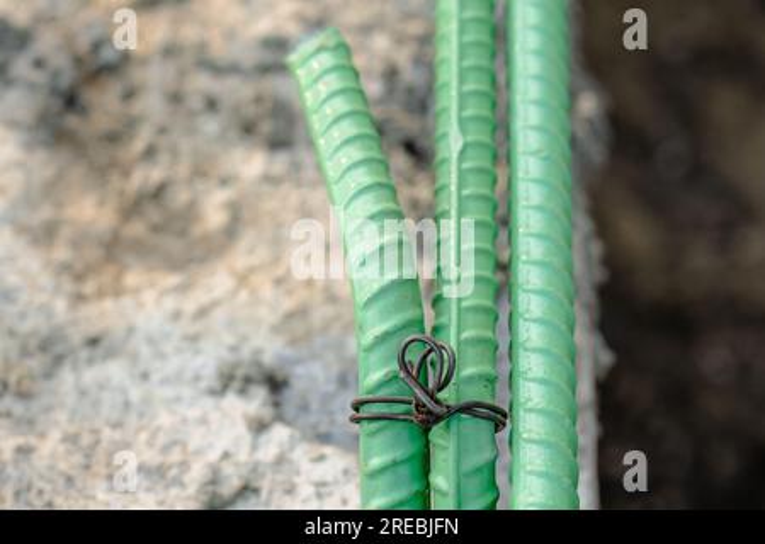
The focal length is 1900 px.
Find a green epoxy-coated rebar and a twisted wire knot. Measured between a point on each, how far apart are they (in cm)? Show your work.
Green epoxy-coated rebar: pixel (362, 257), depth ≈ 42.2 cm
Twisted wire knot: pixel (427, 391), depth ≈ 40.9 cm
Offset in the image plane ≈ 3.2 cm
Depth offset = 42.2 − 40.9 = 1.3 cm
Total distance = √(offset in the image plane² + depth offset²) = √(3.2² + 1.3²) = 3.5 cm
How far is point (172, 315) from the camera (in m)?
0.486
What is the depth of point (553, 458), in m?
0.416
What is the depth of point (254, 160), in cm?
51.8
